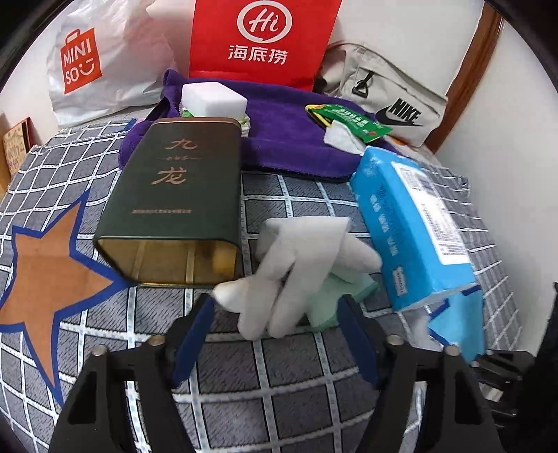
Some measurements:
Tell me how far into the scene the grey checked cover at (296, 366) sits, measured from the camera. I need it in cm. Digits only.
12.3
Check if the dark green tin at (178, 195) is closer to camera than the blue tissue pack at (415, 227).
yes
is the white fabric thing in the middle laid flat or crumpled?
crumpled up
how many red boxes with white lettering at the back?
There is one red box with white lettering.
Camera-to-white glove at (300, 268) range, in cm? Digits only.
11.8
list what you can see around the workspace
A dark green box, crumpled white fabric, a blue box, a green and white packet, a purple cloth, a red box, two whitish bags and a checked cover, with black gripper fingers in front.
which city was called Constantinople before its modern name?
Istanbul
